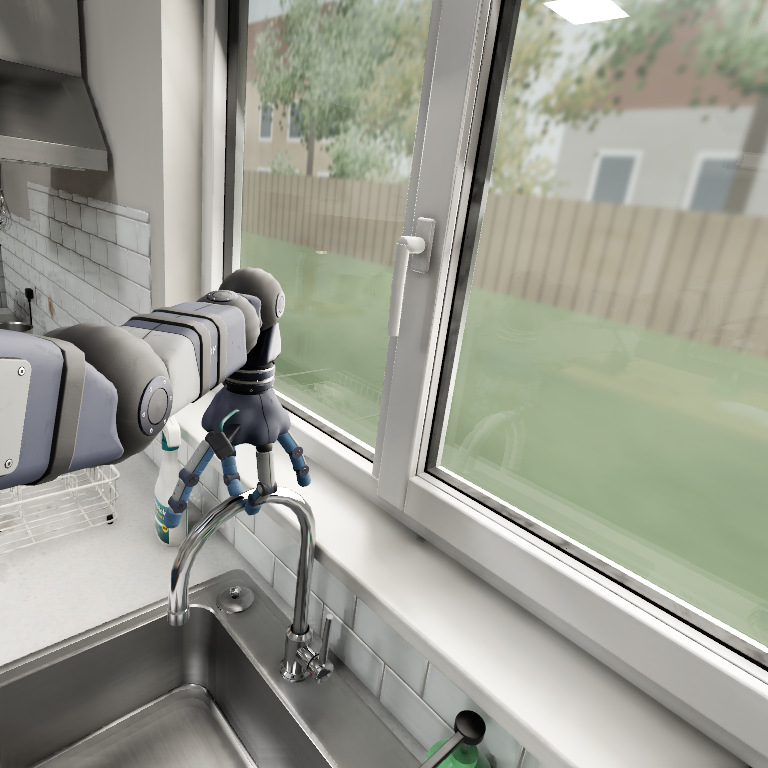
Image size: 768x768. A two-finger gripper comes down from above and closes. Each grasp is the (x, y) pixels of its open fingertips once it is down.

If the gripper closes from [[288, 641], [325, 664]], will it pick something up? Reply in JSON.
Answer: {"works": false, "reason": "too_narrow"}

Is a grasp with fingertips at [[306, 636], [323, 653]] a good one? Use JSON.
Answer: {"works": false, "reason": "misses"}

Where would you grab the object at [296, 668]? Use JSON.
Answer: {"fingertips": [[304, 605], [333, 638]]}

